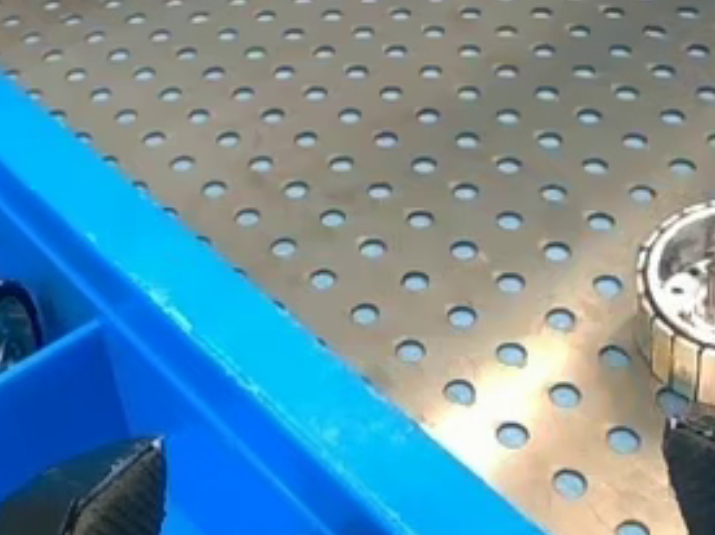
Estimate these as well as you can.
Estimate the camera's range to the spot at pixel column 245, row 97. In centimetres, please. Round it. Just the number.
29

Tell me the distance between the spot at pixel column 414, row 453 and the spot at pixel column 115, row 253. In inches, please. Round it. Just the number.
2

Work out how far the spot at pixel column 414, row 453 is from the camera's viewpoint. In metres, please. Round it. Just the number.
0.13

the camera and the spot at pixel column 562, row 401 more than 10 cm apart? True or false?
True.

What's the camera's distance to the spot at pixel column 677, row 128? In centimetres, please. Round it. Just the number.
27

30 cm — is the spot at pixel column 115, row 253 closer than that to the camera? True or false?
True.

